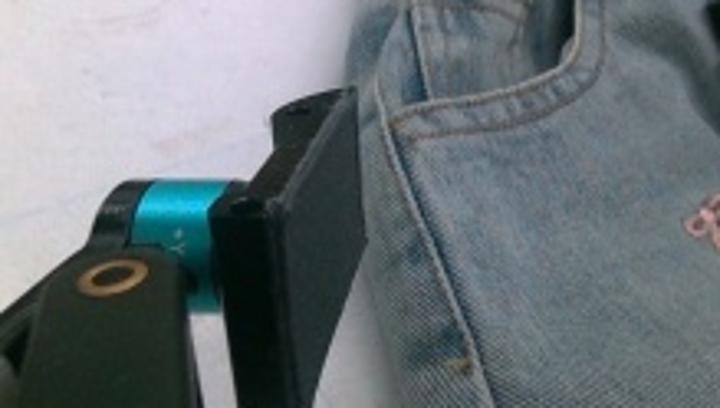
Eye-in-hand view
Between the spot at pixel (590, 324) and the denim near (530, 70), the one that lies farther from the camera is the denim near (530, 70).
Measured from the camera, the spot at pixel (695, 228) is 15.8 cm away.
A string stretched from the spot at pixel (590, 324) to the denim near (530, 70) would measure 7.9 cm.
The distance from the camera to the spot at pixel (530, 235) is 15.4 cm.
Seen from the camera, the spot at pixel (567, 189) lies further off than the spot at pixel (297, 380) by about 8.2 cm.
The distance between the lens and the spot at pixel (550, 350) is 13.1 cm.
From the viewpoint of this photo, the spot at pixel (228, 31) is 22.2 cm away.
